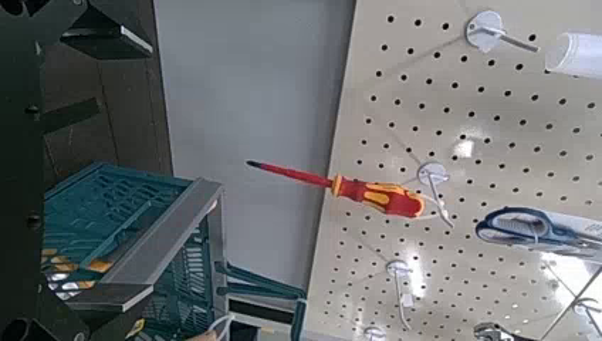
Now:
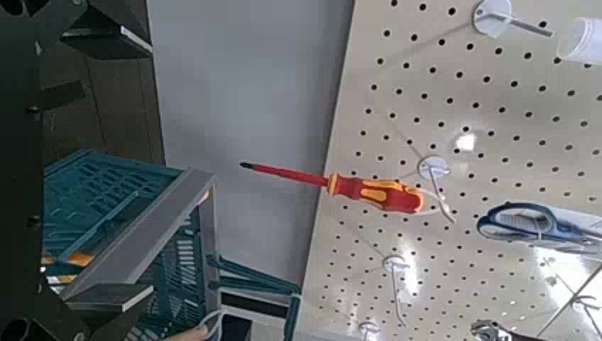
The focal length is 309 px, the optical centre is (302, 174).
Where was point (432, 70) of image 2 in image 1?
[428, 81]
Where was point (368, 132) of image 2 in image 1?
[368, 141]
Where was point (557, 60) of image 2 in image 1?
[546, 71]
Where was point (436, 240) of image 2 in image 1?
[437, 245]
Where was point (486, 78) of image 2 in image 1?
[480, 89]
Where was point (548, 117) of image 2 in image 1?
[542, 124]
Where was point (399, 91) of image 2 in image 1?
[398, 102]
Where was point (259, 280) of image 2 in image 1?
[265, 286]
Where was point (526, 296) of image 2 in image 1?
[528, 299]
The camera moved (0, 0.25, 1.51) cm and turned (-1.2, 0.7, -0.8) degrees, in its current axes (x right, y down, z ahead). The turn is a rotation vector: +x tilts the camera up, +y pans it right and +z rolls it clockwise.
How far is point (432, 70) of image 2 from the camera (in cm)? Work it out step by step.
Same point in image 1: (428, 81)
Lens distortion: small
Without the rotation = (428, 81) rotated by (1.2, -0.7, 0.8) degrees = (426, 76)
Shift in x = 426 - 432 = -6 px, too small to triangulate
Depth ≈ 34.0 cm
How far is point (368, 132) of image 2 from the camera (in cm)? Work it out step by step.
Same point in image 1: (368, 141)
Lens distortion: small
Without the rotation = (368, 141) rotated by (1.2, -0.7, 0.8) degrees = (365, 135)
Shift in x = 365 - 368 = -3 px, too small to triangulate
Depth ≈ 38.6 cm
